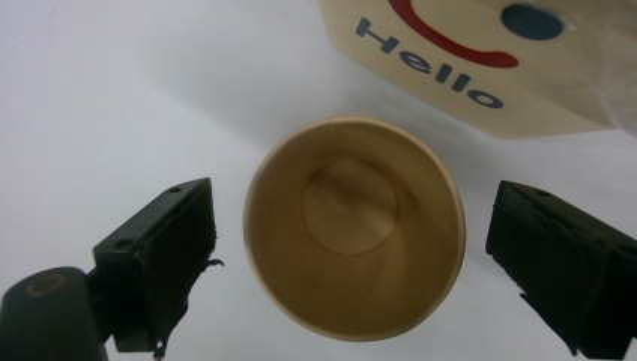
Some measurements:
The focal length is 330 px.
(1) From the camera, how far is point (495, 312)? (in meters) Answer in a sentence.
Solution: Point (495, 312) has a depth from the camera of 0.18 meters.
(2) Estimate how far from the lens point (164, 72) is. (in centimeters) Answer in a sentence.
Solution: Relative to the camera, point (164, 72) sits at a depth of 20 centimeters.
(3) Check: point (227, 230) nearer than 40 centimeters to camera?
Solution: yes
